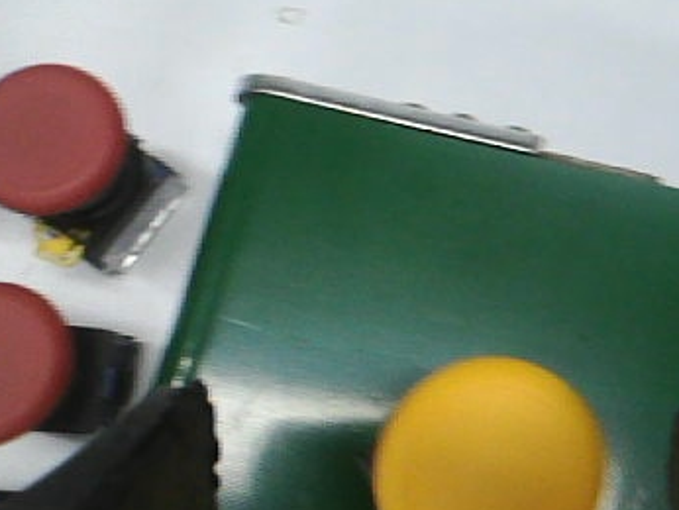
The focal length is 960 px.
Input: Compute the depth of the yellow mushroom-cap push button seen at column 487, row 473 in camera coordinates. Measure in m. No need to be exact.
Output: 0.16
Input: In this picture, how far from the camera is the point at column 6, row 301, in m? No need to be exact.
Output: 0.24
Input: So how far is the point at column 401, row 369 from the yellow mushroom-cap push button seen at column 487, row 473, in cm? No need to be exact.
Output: 7
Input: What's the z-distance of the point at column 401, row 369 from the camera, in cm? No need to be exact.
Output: 23
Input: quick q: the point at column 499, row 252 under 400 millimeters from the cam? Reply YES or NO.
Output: YES
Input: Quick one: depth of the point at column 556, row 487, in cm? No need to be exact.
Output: 16
